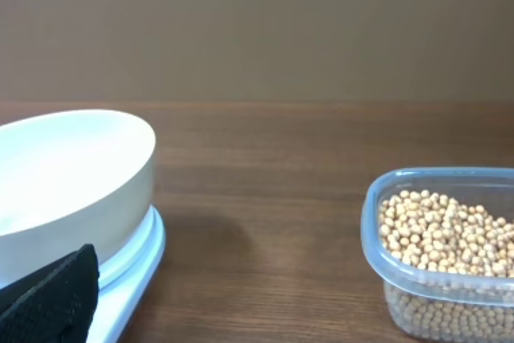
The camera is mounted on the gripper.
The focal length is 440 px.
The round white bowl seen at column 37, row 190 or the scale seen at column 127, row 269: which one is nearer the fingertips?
The scale
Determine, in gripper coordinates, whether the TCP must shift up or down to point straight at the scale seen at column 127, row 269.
Down
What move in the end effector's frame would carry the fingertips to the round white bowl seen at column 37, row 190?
Left: 0.233 m, down: 0.140 m, forward: 0.235 m
